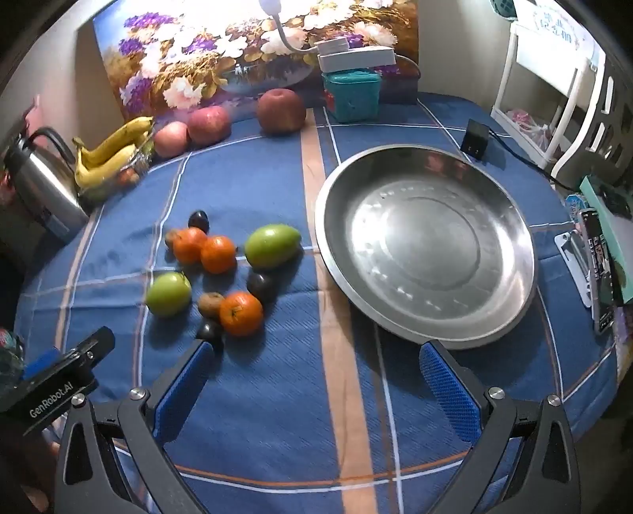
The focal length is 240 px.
the worktop at (277,395) depth (centimeters):
17.8
sensor-to-dark plums at (261,285) distance (centimeters):
20.8
point (226,357) distance from viewpoint (centimeters):
19.6
more remote of point (117,223) and point (143,341):
point (117,223)
measured distance point (340,108) to the worktop at (277,395) (centimeters):
39.4
more distant of point (377,234) / point (340,108):
point (340,108)
point (340,391) distance from viewpoint (centimeters):
17.5
lens-to-point (204,424) distance (centimeters):
16.7
